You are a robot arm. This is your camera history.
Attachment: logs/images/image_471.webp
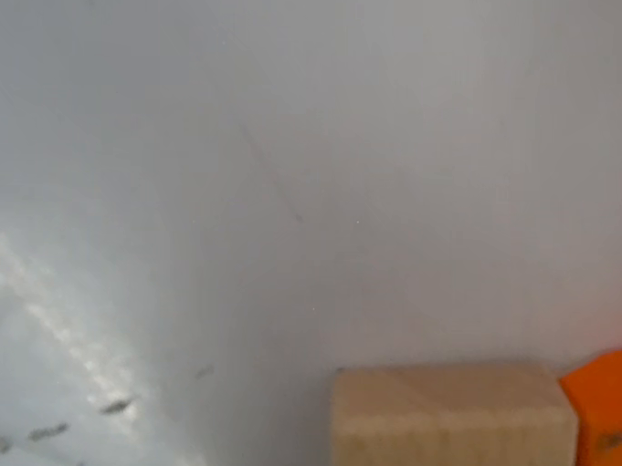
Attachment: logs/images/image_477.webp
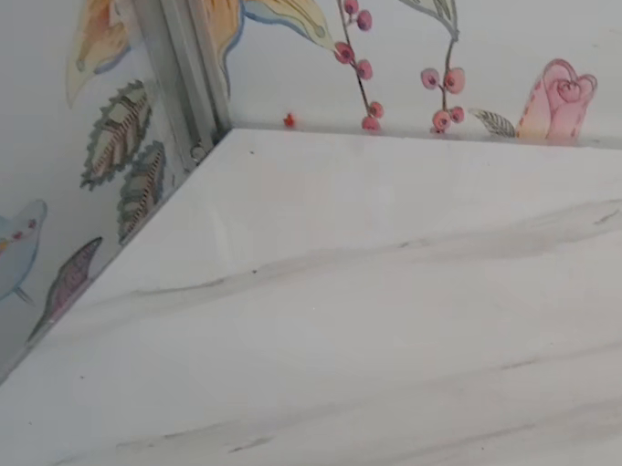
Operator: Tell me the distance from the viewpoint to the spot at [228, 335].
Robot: 29.8 cm
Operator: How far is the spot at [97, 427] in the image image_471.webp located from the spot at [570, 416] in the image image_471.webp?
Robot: 5.9 cm
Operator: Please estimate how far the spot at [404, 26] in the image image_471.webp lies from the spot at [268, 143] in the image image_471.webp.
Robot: 1.9 cm
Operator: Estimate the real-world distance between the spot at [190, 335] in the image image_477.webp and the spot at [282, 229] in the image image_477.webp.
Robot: 8.7 cm
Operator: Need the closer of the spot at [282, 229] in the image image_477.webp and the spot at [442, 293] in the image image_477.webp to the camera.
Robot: the spot at [442, 293] in the image image_477.webp
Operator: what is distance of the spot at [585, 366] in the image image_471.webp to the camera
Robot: 7.7 cm
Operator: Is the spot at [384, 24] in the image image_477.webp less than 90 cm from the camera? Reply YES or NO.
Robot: YES
